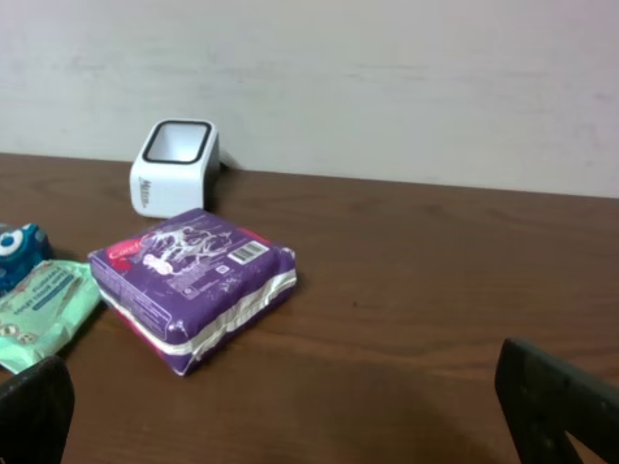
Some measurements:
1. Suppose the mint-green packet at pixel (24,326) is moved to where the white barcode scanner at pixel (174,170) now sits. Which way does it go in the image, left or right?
right
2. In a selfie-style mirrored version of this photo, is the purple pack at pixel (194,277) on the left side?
no
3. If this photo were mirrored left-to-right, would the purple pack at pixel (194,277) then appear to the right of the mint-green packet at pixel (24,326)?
no
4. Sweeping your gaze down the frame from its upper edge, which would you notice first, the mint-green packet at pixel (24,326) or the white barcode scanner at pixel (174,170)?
the white barcode scanner
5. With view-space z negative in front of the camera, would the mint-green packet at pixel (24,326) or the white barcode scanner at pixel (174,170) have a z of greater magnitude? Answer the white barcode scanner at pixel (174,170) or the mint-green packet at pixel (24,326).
the white barcode scanner
